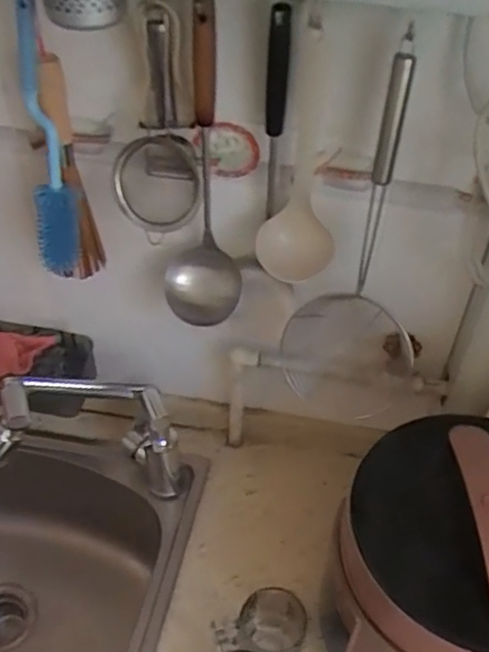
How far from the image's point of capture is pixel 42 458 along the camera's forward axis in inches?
37.68

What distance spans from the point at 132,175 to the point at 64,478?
0.48 m

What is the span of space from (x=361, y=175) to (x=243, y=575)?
518 mm

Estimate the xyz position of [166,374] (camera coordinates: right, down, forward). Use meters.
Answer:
(-0.113, 0.072, 0.950)

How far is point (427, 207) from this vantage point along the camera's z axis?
2.306ft

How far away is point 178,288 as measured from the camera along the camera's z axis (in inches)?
30.07

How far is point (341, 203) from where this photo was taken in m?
0.73

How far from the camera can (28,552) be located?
104.9 centimetres

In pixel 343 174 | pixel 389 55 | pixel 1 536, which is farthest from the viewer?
pixel 1 536

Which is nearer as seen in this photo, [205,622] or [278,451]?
[205,622]

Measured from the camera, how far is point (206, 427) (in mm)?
1000

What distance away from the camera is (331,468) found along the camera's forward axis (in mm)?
921

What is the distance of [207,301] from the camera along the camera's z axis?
2.507ft

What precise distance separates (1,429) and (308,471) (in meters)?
0.42

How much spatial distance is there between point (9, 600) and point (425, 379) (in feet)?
2.34

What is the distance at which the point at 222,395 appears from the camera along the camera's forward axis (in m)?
0.96

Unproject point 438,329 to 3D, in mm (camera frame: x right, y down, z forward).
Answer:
(244, 5, 807)

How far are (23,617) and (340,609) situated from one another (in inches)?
21.92

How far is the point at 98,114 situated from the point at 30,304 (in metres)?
0.31

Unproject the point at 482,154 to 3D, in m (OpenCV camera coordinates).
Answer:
(0.219, -0.157, 0.598)

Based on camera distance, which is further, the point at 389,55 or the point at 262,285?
the point at 262,285

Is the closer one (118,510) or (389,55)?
(389,55)

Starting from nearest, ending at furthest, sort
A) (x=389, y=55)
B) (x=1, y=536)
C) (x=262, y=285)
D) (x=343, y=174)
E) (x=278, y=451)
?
(x=389, y=55) → (x=343, y=174) → (x=262, y=285) → (x=278, y=451) → (x=1, y=536)
